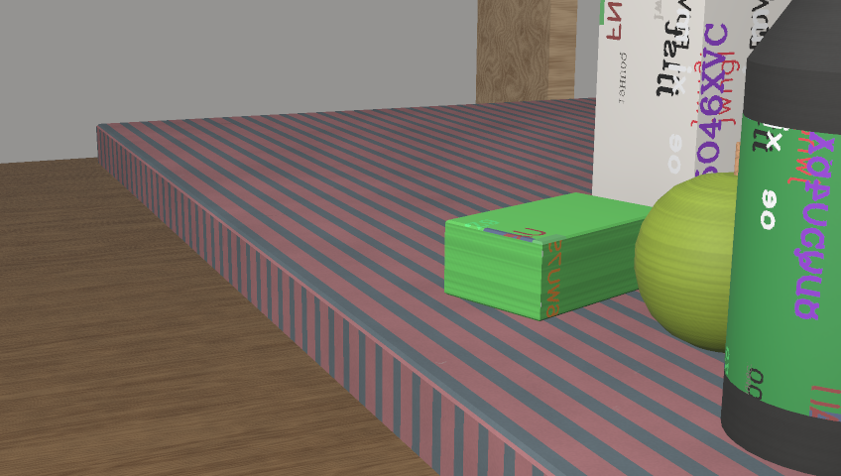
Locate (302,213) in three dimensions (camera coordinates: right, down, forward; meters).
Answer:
(-0.056, -0.012, 0.571)

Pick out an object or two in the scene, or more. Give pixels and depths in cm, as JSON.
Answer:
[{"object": "box", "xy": [544, 255], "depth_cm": 40.5}]

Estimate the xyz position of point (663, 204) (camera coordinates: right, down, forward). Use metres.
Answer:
(0.076, -0.010, 0.373)

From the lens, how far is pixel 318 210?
577 millimetres

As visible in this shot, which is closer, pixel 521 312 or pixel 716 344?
pixel 716 344

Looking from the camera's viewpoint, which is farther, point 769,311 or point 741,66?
point 741,66

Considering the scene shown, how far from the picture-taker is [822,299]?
0.283 metres

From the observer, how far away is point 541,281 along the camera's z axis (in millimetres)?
406

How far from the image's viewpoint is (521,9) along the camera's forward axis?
9.269ft

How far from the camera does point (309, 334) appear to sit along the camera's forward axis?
1.493 ft

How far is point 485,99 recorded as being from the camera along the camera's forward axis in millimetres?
3031

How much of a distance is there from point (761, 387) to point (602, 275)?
0.134 meters

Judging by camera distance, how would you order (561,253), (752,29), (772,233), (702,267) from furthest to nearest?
(752,29) → (561,253) → (702,267) → (772,233)

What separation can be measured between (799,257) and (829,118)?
3.4 centimetres

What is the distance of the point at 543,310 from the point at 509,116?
50.2cm

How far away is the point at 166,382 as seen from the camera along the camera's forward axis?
225.3 centimetres

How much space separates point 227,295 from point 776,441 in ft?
8.442

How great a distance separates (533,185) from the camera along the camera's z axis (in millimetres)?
641
